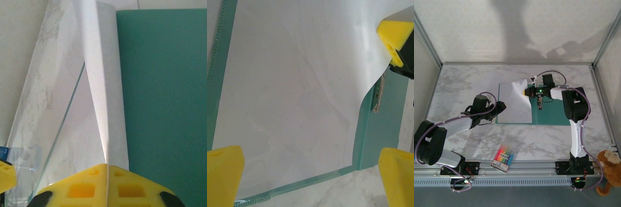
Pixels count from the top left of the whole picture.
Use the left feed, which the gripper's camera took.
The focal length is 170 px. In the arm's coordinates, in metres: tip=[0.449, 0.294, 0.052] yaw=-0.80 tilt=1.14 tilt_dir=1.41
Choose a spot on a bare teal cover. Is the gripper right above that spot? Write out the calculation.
Bare teal cover: pixel (180, 88)
Going straight down, the gripper lands at: (147, 174)
Gap right in the image ≈ 0.033 m
Gap up in the image ≈ 0.049 m
Image right, in the arm's axes = (cos(yaw), sin(yaw)) = (cos(-0.80), sin(-0.80)) = (0.697, -0.717)
Image up, in the arm's axes = (-sin(yaw), cos(yaw)) = (0.717, 0.697)
Move = gap right × image right + gap up × image up = 0.033 × (0.697, -0.717) + 0.049 × (0.717, 0.697) = (0.058, 0.010) m
Target = tip + move = (0.449, 0.294) + (0.058, 0.010) = (0.507, 0.304) m
Distance to move = √(0.058² + 0.010²) = 0.059 m
Lined up (within 0.02 m)? 0.059 ≥ 0.02, so no
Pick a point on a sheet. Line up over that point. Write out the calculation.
Sheet: pixel (103, 79)
Going straight down, the gripper lands at: (147, 174)
Gap right in the image ≈ -0.034 m
Gap up in the image ≈ 0.083 m
Image right, in the arm's axes = (cos(yaw), sin(yaw)) = (cos(-0.80), sin(-0.80)) = (0.697, -0.717)
Image up, in the arm's axes = (-sin(yaw), cos(yaw)) = (0.717, 0.697)
Move = gap right × image right + gap up × image up = -0.034 × (0.697, -0.717) + 0.083 × (0.717, 0.697) = (0.036, 0.082) m
Target = tip + move = (0.449, 0.294) + (0.036, 0.082) = (0.485, 0.376) m
Distance to move = √(0.036² + 0.082²) = 0.090 m
Lined up already (within 0.02 m)? 0.090 ≥ 0.02, so no
